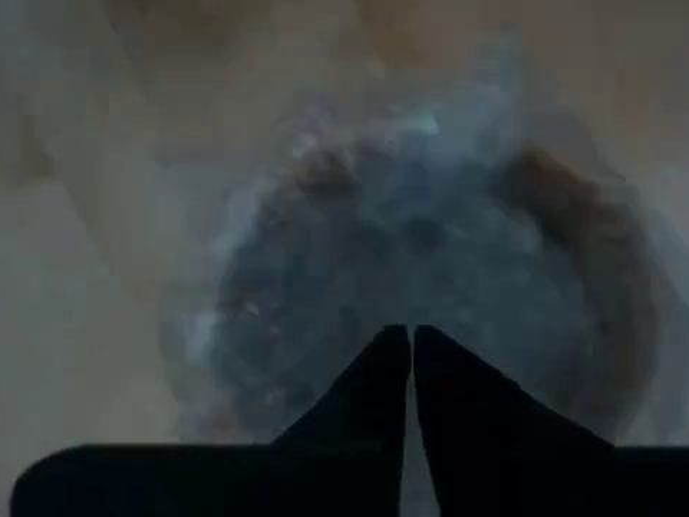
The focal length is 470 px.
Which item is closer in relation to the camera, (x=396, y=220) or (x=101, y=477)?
(x=101, y=477)

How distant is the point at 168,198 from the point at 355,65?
0.089 m

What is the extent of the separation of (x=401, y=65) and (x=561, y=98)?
0.067m

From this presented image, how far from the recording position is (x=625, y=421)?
202mm

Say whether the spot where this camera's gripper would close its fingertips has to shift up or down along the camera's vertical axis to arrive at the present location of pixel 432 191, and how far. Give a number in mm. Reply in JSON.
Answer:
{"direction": "up", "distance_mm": 45}

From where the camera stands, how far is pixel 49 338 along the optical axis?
187 millimetres

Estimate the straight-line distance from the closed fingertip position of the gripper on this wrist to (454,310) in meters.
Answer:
0.086

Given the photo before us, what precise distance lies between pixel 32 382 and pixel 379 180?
16.0cm

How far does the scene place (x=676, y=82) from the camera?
187 millimetres

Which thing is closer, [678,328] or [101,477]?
[101,477]

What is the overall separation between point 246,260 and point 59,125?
86 millimetres

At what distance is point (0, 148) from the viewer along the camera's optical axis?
0.178 meters

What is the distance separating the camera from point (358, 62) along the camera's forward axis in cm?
18.1

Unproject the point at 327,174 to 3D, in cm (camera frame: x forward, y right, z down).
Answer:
(18.1, -0.6, -3.3)

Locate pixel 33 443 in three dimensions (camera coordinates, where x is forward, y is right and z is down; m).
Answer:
(0.192, -0.126, 0.075)

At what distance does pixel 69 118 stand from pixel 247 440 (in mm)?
144

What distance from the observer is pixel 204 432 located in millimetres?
193

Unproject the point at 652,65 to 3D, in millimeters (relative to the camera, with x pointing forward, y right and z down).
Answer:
(186, 127, -80)

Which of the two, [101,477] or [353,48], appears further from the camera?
[353,48]

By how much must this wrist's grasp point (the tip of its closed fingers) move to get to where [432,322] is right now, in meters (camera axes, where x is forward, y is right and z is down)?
(0.079, 0.021, 0.007)

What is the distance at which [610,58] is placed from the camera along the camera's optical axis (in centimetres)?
18.5

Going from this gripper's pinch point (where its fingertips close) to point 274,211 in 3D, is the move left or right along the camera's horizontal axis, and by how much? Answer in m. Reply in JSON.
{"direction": "left", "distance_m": 0.041}

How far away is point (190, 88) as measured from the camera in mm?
179

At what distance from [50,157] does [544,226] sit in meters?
0.196

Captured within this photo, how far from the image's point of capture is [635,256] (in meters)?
0.193
